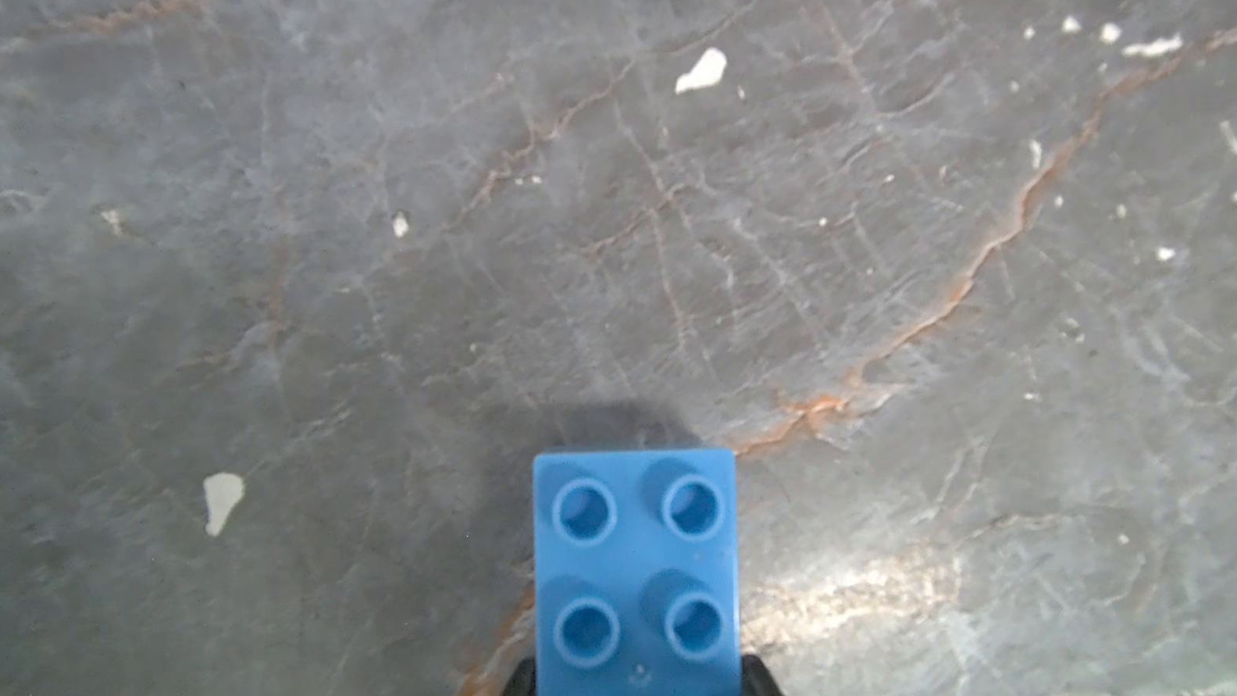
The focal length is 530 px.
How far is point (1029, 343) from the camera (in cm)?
10.8
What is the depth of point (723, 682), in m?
0.080
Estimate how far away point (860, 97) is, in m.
0.106
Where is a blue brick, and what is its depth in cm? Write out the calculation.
Position in the image: (636, 515)
Endpoints: (536, 658), (739, 653)
Span in the image = √((739 − 536)² + (658 − 653)²) = 203 px
True span ≈ 3.1 cm
Depth = focal length × true span / span in the image = 530 × 3.1 / 203 = 8.1 cm
